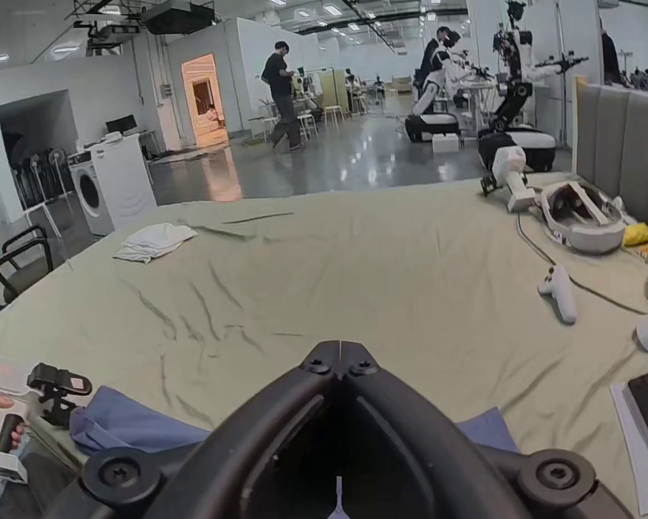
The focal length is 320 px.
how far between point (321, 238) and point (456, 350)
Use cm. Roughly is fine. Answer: 51 cm
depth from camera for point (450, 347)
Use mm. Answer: 475 mm
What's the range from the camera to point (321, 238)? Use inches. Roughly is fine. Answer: 35 in
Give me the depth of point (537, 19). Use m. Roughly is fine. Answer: 2.44 m
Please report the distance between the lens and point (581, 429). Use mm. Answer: 280 mm
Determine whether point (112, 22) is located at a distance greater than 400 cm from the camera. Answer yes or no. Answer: yes
